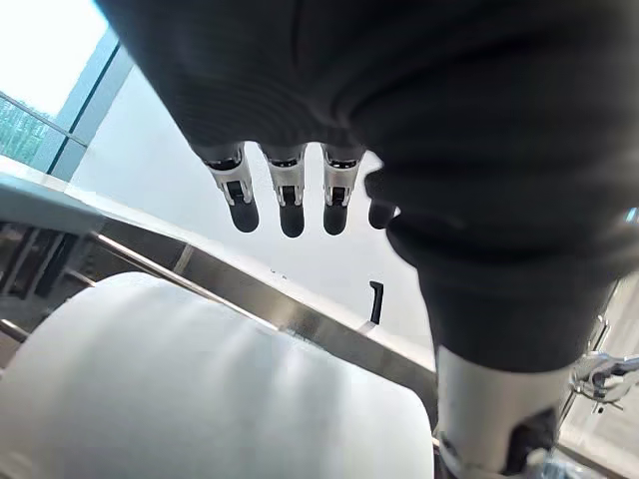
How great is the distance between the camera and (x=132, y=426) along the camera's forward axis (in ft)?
0.269

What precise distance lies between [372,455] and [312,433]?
1.9 cm

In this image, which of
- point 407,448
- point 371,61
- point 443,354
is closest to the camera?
point 371,61

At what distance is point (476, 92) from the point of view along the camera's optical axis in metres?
0.046

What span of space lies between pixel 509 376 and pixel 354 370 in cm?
5.9

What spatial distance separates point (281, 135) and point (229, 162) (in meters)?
0.048

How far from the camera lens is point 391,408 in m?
0.102

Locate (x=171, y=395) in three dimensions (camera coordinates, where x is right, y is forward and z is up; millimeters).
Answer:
(-46, 87, -43)

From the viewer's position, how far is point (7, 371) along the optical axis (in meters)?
0.089

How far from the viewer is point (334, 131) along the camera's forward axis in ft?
0.250

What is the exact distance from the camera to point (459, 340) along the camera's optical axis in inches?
2.55

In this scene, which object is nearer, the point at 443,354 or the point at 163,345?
the point at 443,354

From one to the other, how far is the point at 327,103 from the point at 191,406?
3.47 inches

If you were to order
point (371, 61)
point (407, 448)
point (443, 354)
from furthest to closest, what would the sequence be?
point (407, 448) → point (443, 354) → point (371, 61)

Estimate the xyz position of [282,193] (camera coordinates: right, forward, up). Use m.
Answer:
(-0.027, 0.173, 0.031)

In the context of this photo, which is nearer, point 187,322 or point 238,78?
point 238,78

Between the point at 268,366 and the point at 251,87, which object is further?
the point at 268,366

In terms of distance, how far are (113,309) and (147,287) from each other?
1.4cm

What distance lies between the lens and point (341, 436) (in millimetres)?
90

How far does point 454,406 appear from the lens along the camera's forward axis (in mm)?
74

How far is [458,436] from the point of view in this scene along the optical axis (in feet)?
0.251

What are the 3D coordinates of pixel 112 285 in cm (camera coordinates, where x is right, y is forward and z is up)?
(-8.0, 11.1, -1.4)

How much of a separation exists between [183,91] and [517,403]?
0.343ft
